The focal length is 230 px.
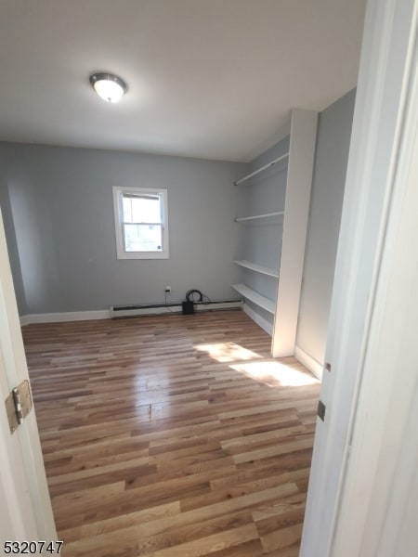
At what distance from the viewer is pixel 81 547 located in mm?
1057

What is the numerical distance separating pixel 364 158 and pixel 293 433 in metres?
1.86

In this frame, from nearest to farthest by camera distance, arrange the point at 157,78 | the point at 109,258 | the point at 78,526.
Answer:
the point at 78,526 < the point at 157,78 < the point at 109,258

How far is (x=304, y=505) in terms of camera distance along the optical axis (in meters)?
1.23

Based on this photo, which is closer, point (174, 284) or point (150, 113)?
point (150, 113)

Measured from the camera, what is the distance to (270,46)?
1449 millimetres

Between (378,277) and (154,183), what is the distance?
12.1 feet

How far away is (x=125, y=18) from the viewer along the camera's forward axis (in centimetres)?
127

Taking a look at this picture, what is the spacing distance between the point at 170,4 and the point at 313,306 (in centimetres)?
250

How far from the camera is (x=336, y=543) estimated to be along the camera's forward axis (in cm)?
66

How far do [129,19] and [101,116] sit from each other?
1.29 m

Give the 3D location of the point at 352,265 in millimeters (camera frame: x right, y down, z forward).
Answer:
(351, -33, 554)

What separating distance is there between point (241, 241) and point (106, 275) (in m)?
2.41

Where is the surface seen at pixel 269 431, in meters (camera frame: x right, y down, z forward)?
(0.46, 1.15, 1.70)

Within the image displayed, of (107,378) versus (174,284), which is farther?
(174,284)

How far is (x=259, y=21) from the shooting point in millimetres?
1278

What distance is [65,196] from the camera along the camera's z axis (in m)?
3.36

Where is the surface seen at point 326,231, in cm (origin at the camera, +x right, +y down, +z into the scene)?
(113, -45, 218)

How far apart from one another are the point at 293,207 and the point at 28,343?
11.9 feet

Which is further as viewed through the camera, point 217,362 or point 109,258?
point 109,258

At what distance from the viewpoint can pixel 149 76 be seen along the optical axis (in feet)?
5.72

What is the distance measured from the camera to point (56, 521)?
115 centimetres

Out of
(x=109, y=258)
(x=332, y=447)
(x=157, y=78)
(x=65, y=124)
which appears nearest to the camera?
(x=332, y=447)
